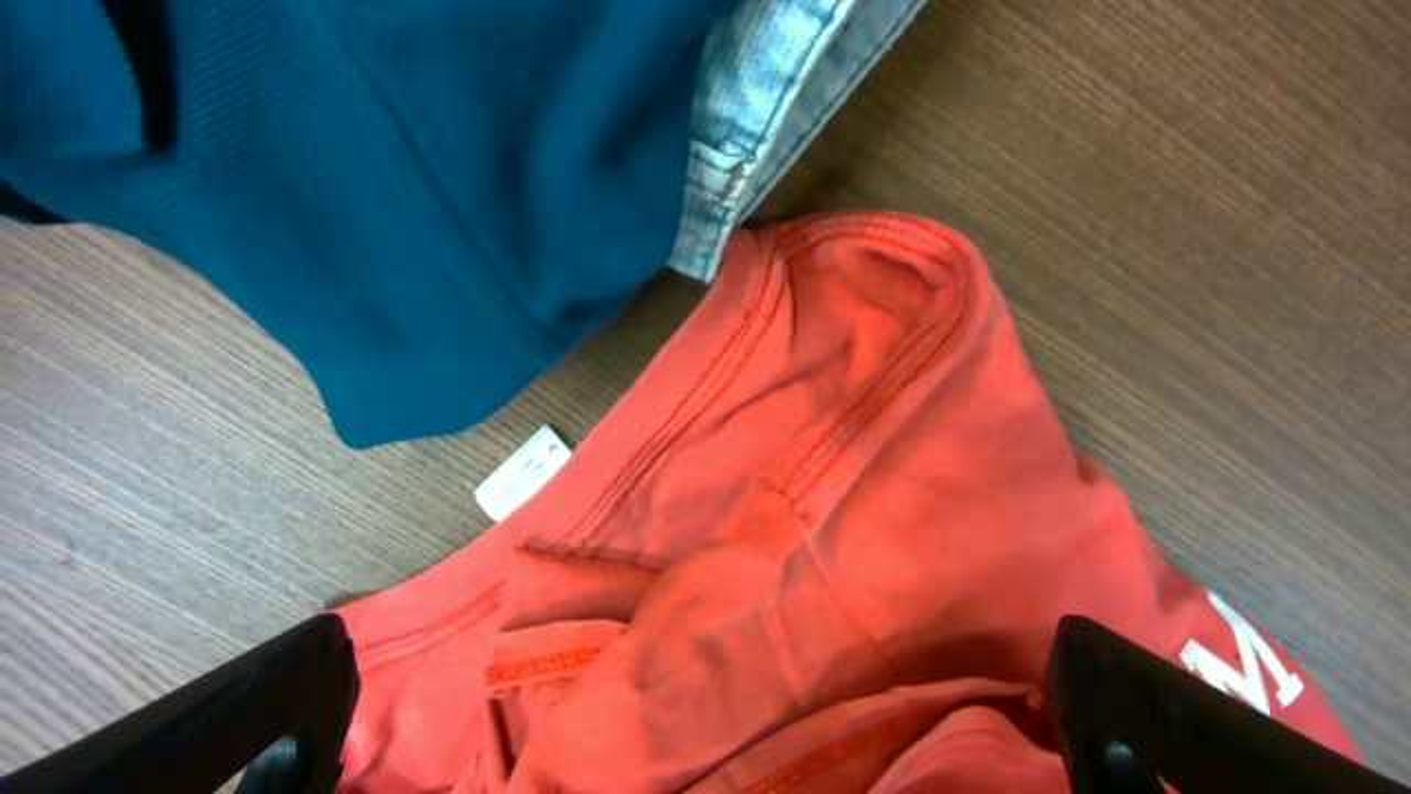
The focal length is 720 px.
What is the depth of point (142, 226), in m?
0.136
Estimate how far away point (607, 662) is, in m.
0.211
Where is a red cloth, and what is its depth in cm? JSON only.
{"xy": [752, 616], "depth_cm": 21.6}
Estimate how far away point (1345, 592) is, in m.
0.235
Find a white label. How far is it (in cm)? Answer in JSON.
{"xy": [541, 455], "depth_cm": 22.4}
